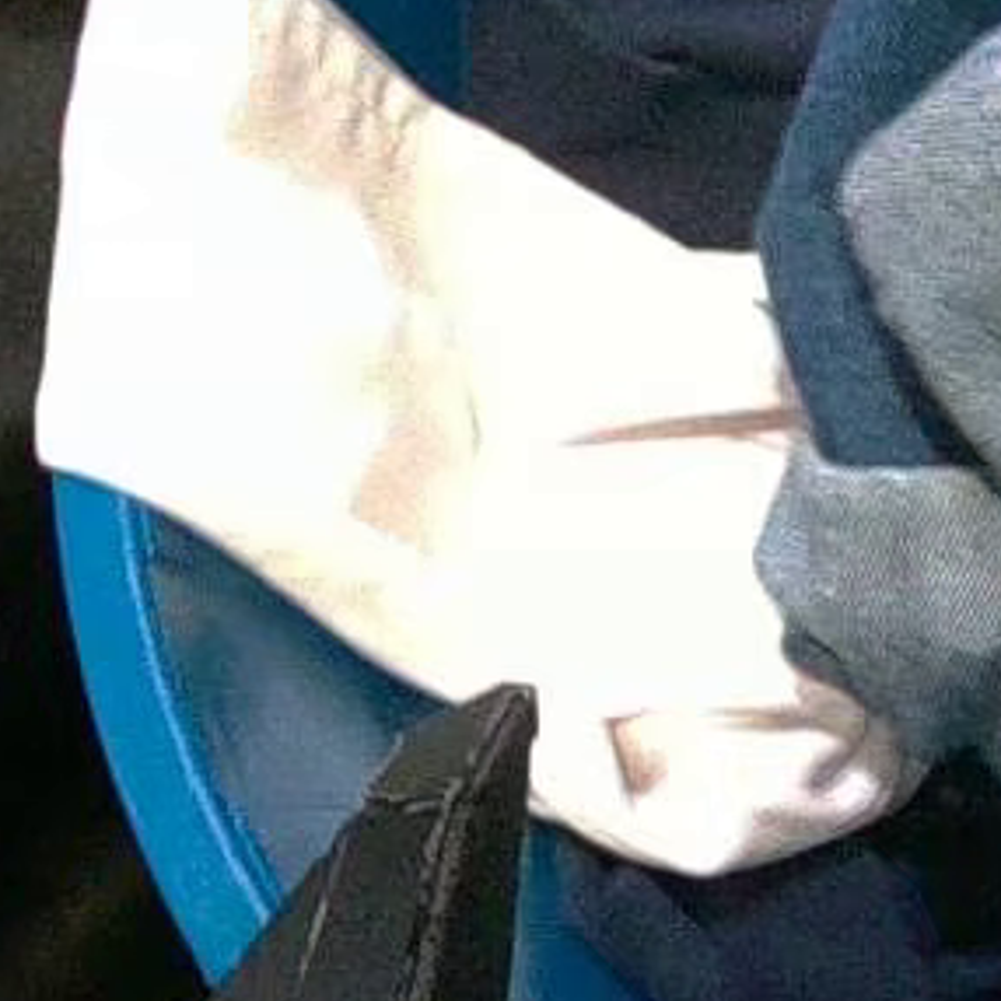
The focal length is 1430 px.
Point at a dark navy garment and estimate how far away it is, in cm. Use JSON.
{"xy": [645, 43], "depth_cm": 23.7}
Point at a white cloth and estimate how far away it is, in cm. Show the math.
Location: (467, 407)
Edges: (327, 624), (615, 211)
Apparent size = √((615 - 327)² + (624 - 211)²) = 504 px
True size ≈ 8.2 cm
Depth = focal length · true size / apparent size = 1430 · 8.2 / 504 = 23.3 cm
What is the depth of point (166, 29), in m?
0.20
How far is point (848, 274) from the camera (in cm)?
16.7
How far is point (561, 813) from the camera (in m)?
0.21
